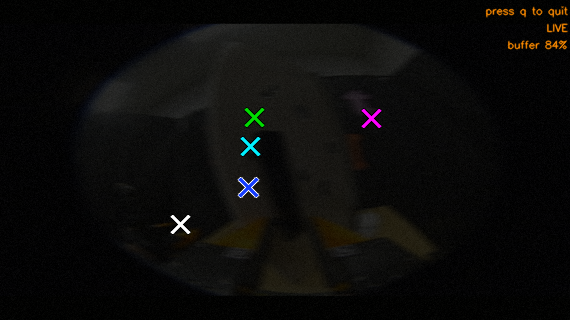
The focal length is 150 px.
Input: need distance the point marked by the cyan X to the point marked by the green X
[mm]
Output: 38 mm
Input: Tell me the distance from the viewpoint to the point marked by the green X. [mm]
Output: 139 mm
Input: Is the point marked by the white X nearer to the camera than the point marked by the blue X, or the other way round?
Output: the point marked by the blue X
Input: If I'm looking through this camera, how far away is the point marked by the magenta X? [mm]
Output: 356 mm
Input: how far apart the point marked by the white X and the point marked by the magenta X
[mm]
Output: 1418 mm
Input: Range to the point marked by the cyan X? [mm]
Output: 129 mm
